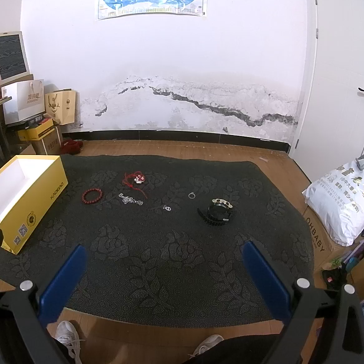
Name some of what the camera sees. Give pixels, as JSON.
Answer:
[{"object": "bracelet", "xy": [93, 196]}]

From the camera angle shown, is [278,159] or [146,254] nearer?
[146,254]

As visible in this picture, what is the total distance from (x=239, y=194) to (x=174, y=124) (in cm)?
138.3

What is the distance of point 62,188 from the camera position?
20.60 inches

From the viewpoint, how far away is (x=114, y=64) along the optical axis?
1417 mm

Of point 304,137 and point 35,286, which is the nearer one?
point 35,286

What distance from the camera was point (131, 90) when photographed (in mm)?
1582

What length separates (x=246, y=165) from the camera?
716mm

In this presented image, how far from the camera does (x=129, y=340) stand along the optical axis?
0.519 metres

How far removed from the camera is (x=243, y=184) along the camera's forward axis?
0.616 meters

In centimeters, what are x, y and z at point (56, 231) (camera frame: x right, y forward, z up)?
(-32.0, 39.8, -12.6)

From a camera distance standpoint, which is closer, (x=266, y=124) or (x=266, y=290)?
(x=266, y=290)

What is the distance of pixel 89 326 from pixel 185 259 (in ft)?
1.888

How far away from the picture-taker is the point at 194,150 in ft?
5.709

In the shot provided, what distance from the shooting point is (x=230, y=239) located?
1.415ft

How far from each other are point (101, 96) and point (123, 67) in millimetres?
361

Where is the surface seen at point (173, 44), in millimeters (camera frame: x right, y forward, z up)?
(-51, 1348, 1201)

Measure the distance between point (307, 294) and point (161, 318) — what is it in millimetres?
306
